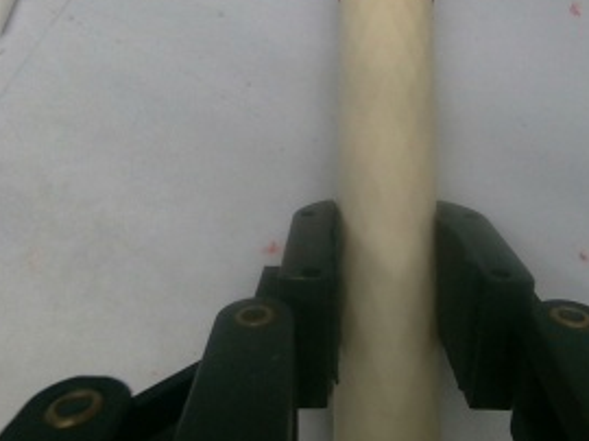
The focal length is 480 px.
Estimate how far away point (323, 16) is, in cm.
13.4
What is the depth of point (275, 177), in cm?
11.9
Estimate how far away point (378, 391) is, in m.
0.079
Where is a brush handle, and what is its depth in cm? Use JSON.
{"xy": [385, 132], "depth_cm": 9.3}
